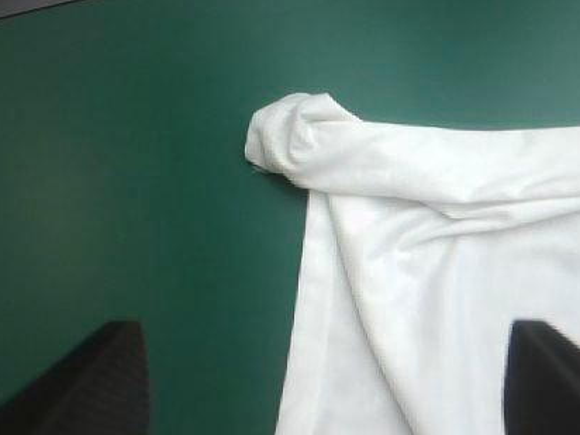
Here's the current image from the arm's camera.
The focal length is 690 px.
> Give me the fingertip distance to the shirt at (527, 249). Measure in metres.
0.308 metres
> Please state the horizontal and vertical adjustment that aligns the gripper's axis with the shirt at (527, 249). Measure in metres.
right 0.119 metres / down 0.106 metres
